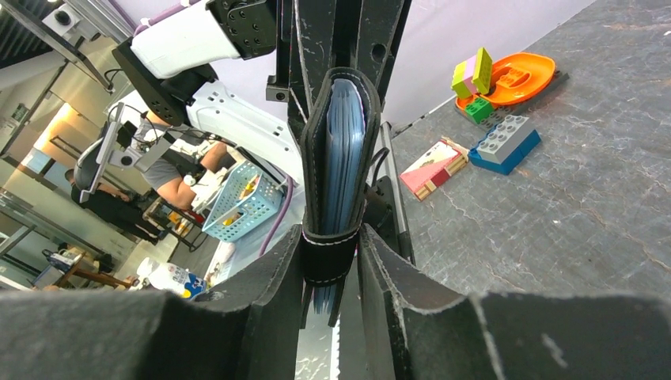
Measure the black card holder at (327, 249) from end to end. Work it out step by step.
Physical span ~ 8.5 cm
Opposite edges: (312, 285), (352, 69)
Span in the image = sqrt((352 - 312)**2 + (285 - 69)**2) = 220 px
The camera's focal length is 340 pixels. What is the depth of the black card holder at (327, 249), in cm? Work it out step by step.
Distance = focal length * physical span / span in the image = 340 * 8.5 / 220 = 13.1 cm
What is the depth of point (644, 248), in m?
0.277
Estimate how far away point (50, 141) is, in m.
4.594
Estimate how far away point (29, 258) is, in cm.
447.9
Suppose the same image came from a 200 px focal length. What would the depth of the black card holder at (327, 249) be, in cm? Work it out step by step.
Distance = focal length * physical span / span in the image = 200 * 8.5 / 220 = 7.7 cm
